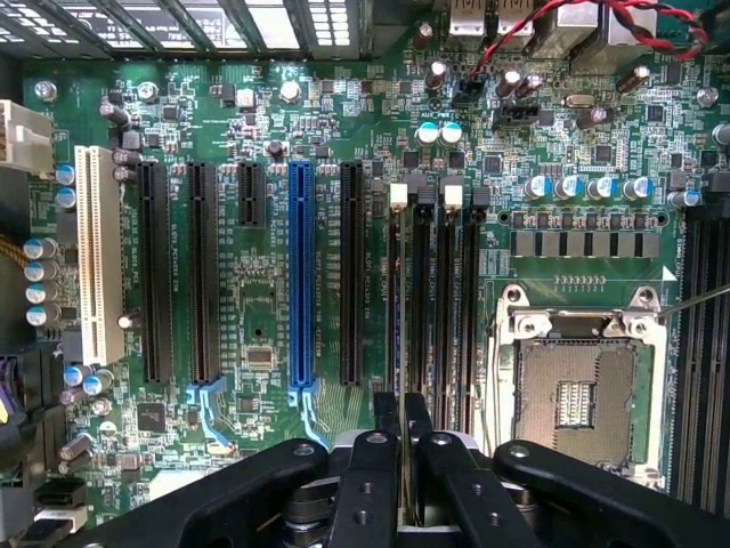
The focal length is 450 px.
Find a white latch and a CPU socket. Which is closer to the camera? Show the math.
White latch: at (398, 198), depth ≈ 16.8 cm
CPU socket: at (576, 389), depth ≈ 19.0 cm
Compare the depths: 16.8 < 19.0
Closer to the camera: white latch
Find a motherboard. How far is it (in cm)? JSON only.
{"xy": [264, 287], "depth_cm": 18.9}
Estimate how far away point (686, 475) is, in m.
0.193
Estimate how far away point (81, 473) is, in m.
0.195
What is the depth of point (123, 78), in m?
0.182
